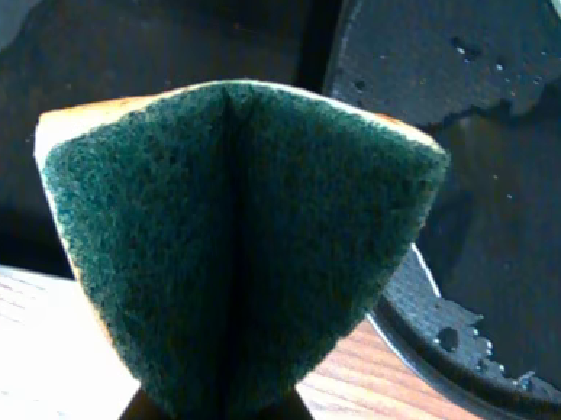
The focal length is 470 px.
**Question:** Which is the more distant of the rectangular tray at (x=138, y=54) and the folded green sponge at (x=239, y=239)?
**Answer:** The farther one is the rectangular tray.

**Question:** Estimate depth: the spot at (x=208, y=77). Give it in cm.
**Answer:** About 25 cm from the camera.

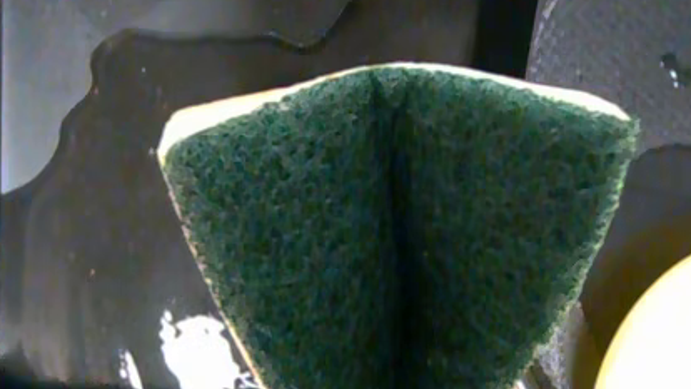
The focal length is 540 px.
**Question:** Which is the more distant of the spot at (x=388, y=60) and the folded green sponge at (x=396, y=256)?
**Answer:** The farther one is the spot at (x=388, y=60).

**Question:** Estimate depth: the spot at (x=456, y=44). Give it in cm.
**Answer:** About 21 cm from the camera.

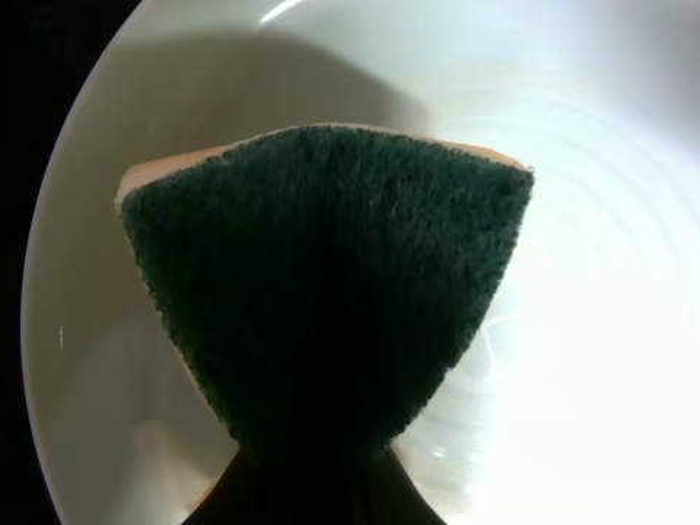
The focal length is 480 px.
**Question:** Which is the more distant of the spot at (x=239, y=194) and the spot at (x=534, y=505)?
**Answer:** The farther one is the spot at (x=534, y=505).

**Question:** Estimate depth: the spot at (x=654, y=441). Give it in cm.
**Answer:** About 11 cm from the camera.

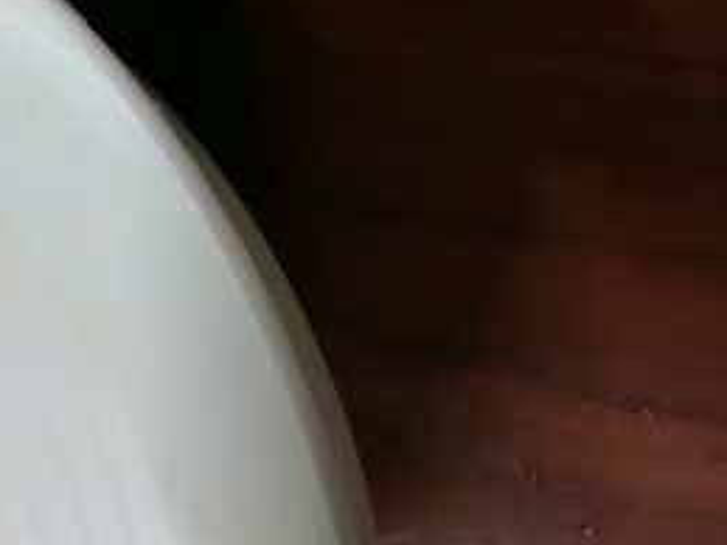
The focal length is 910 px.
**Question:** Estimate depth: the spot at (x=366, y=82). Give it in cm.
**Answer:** About 18 cm from the camera.

